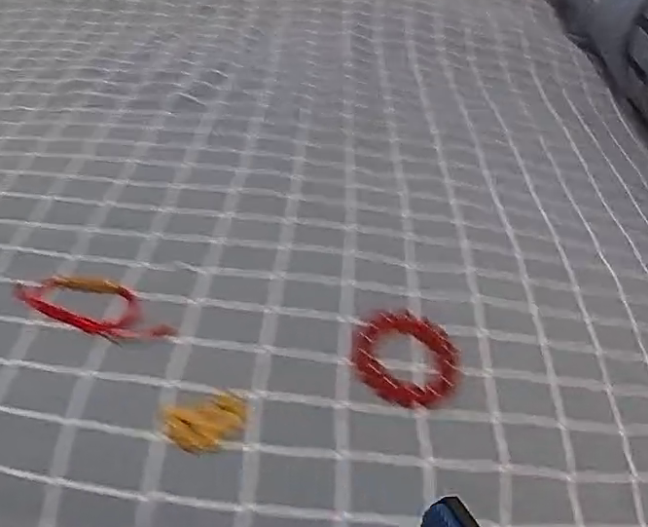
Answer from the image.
### Seen from the camera, which is farther off, point (216, 451) or point (299, 372)?
point (299, 372)

### Seen from the camera, which is farther off, point (106, 265) or point (265, 418)?
point (106, 265)

### How far does point (307, 501) sit from point (299, 372)?
8.8 cm

### More than 20 cm between the camera and point (307, 501)?
yep

### At what distance from the camera does point (544, 523) appear?
30.2 cm

### In this photo, does point (142, 418) lie less than 50 cm from the point the shot was taken from?
yep

